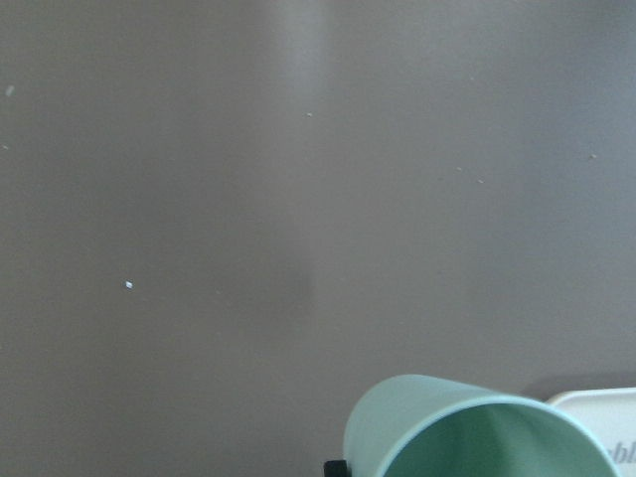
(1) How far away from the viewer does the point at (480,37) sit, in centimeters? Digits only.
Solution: 32.4
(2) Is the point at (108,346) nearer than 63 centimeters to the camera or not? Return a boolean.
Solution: True
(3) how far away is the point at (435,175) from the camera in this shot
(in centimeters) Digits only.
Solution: 31.3
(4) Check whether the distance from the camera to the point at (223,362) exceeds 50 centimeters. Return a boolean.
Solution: False
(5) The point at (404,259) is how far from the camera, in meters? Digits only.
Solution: 0.306
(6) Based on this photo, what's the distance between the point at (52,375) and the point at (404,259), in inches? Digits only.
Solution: 9.1
